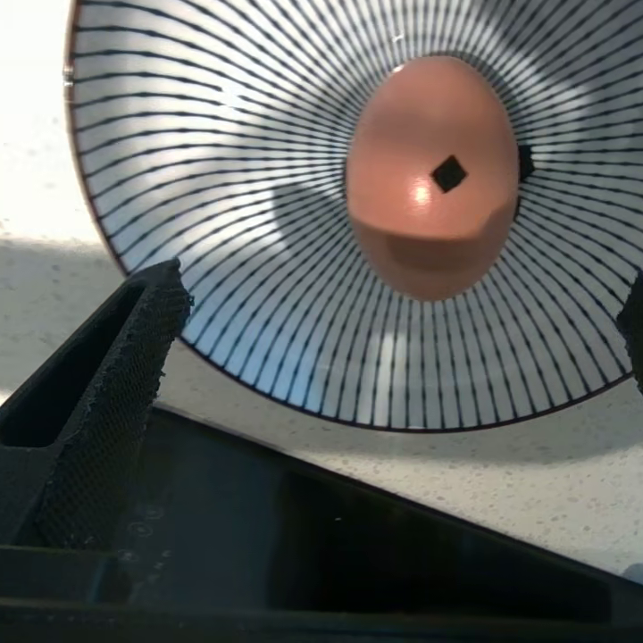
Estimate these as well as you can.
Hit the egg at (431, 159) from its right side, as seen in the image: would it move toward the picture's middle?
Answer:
yes
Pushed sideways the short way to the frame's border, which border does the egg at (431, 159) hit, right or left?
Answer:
right
